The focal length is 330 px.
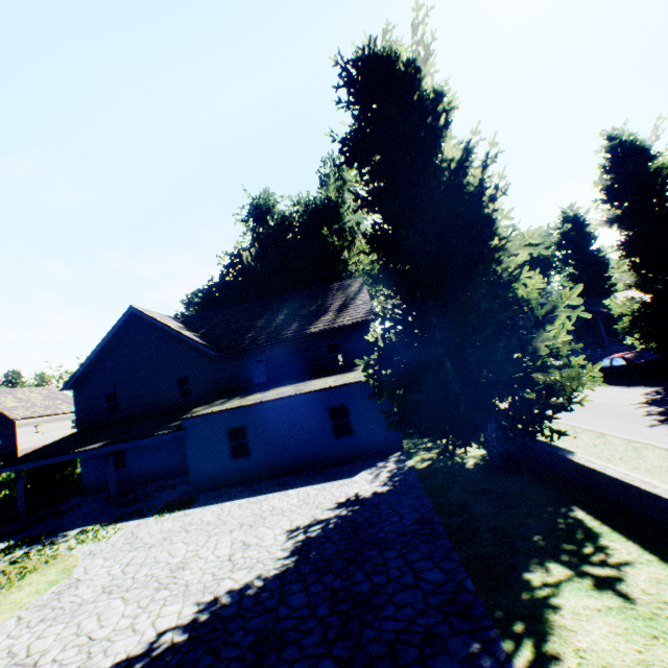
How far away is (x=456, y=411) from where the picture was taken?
11633 millimetres

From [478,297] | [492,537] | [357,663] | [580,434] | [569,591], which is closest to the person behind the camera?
[357,663]

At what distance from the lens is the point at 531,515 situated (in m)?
7.23

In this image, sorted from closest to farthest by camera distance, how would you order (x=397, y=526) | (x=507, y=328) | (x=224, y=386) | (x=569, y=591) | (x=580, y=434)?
(x=569, y=591) → (x=397, y=526) → (x=507, y=328) → (x=580, y=434) → (x=224, y=386)

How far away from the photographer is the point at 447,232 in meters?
10.4

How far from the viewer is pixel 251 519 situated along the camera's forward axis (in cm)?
1054

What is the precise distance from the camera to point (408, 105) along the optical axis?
10938 millimetres

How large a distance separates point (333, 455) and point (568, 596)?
11.4 metres

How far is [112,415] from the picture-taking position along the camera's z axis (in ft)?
71.8

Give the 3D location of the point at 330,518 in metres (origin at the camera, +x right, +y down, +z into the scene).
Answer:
(-0.10, 5.14, 9.32)

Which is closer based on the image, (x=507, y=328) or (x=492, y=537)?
(x=492, y=537)

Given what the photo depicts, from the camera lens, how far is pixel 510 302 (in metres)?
9.80

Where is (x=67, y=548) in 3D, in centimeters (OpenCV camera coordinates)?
(-910, 732, 1140)

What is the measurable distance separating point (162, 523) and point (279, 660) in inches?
365

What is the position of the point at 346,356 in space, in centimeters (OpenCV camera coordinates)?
(76, 141, 2103)

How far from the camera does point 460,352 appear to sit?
398 inches

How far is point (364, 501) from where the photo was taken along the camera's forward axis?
1001 centimetres

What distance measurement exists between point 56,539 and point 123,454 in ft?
31.3

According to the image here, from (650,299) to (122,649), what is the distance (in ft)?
88.3

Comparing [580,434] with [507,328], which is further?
[580,434]

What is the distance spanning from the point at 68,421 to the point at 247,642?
174 feet

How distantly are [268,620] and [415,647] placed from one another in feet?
8.43

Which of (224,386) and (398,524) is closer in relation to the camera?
(398,524)
